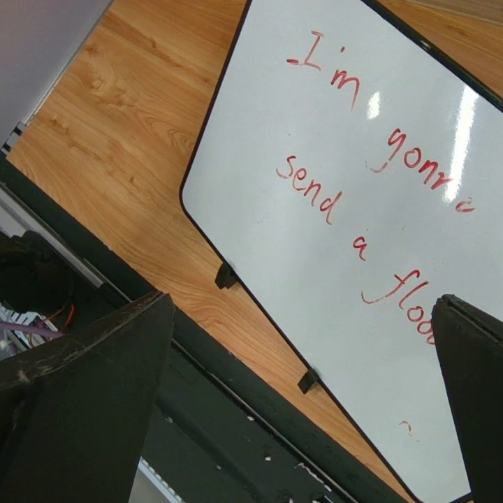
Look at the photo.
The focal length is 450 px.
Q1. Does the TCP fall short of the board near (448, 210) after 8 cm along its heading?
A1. yes

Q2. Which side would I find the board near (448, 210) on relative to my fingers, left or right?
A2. right

